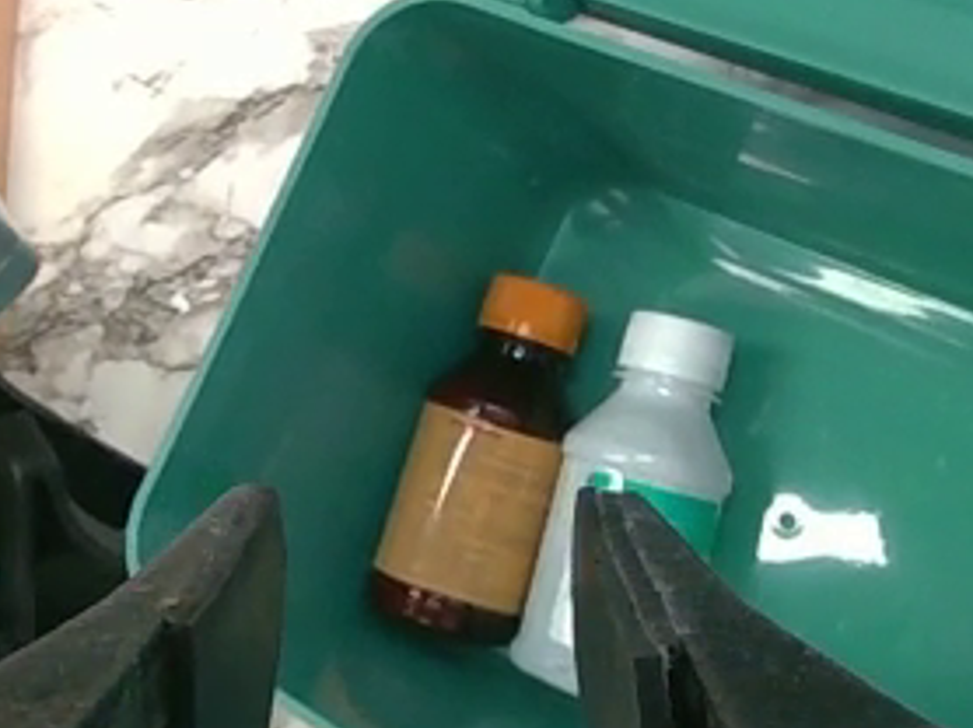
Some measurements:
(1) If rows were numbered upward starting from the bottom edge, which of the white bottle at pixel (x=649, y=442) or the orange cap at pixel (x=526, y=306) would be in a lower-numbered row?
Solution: the white bottle
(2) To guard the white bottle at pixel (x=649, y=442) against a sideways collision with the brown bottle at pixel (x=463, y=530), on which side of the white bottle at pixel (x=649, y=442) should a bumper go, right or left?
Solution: left
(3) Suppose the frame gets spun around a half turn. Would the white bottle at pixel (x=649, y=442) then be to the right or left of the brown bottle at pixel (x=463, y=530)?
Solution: left
